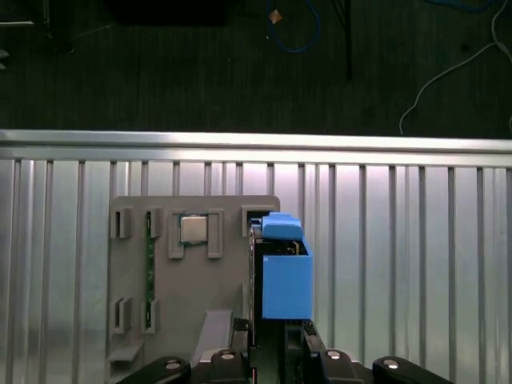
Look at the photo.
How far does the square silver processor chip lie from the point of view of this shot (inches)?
15.0 inches
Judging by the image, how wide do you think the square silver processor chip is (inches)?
1.2 inches
